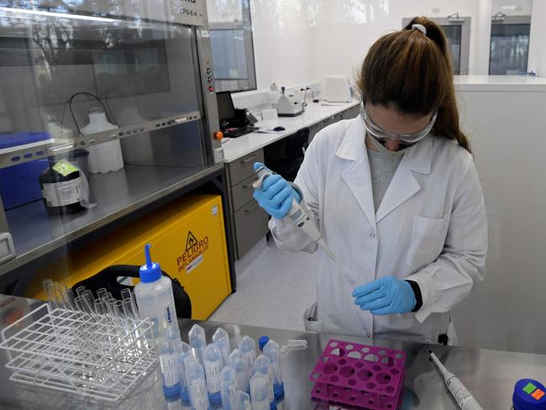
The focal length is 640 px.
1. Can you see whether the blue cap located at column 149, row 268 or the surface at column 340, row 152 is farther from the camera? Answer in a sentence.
Between the blue cap located at column 149, row 268 and the surface at column 340, row 152, the one lying at greater depth is the surface at column 340, row 152.
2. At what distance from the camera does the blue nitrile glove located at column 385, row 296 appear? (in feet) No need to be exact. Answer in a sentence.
Relative to the camera, the blue nitrile glove located at column 385, row 296 sits at a depth of 4 feet.
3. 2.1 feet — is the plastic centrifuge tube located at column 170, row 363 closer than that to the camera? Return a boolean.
false
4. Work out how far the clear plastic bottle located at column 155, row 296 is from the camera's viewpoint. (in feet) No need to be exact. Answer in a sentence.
Measured from the camera, the clear plastic bottle located at column 155, row 296 is 4 feet away.
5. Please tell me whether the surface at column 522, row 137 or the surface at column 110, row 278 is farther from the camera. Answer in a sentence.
Comparing the surface at column 522, row 137 with the surface at column 110, row 278, the object at greater depth is the surface at column 522, row 137.
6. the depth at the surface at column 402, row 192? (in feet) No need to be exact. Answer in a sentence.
In this image, the depth of the surface at column 402, row 192 is roughly 5 feet.
